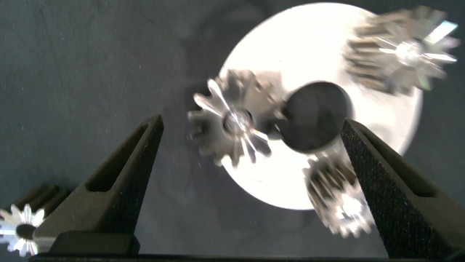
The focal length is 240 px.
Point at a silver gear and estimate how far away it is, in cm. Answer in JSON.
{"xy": [336, 195], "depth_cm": 15.1}
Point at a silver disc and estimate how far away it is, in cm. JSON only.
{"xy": [291, 50], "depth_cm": 14.2}
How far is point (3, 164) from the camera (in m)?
0.164
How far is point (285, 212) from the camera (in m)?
0.187
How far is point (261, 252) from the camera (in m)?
0.199
